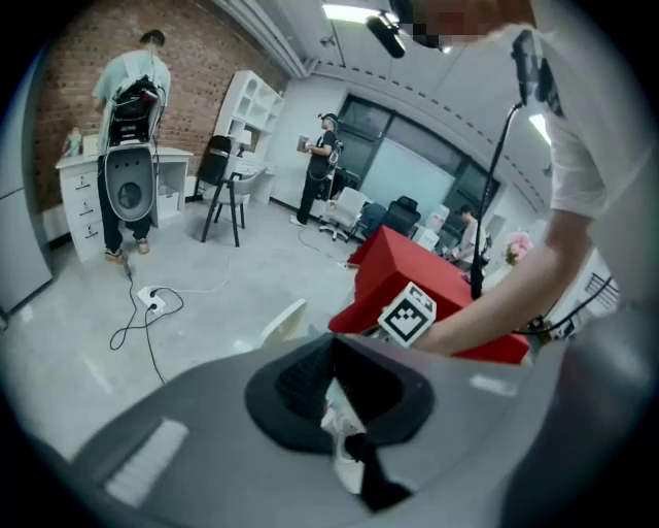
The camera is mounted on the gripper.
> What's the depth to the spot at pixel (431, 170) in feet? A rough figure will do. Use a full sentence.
From where the picture was taken, the spot at pixel (431, 170) is about 8ft away.
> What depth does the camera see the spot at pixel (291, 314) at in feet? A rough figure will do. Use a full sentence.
The depth of the spot at pixel (291, 314) is 1ft.
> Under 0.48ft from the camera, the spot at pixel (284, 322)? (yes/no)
No
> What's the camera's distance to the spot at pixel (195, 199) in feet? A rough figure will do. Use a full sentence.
The depth at the spot at pixel (195, 199) is 6ft.
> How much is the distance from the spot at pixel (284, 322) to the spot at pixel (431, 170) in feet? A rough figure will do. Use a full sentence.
From the spot at pixel (284, 322) to the spot at pixel (431, 170) it is 11ft.
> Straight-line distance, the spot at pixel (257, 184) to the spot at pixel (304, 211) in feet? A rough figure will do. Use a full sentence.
The segment joining the spot at pixel (257, 184) and the spot at pixel (304, 211) has a length of 4ft.
